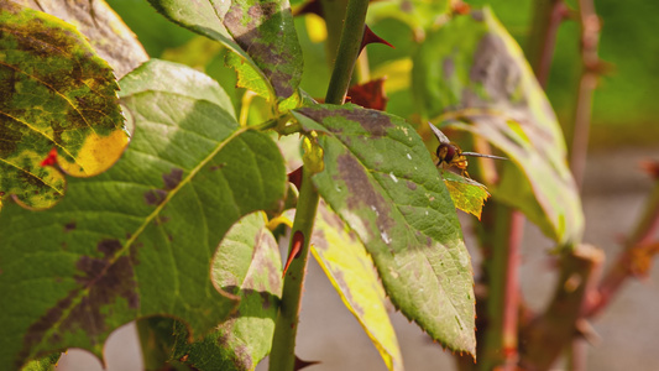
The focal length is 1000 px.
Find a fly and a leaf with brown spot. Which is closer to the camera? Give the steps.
Fly: pixel (454, 153), depth ≈ 19.4 cm
Leaf with brown spot: pixel (397, 215), depth ≈ 15.7 cm
Depths: 15.7 < 19.4
Closer to the camera: leaf with brown spot
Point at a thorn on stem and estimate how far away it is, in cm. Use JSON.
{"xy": [294, 250], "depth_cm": 17.7}
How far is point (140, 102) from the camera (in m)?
0.154
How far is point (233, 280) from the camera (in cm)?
18.0
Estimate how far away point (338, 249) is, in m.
0.205
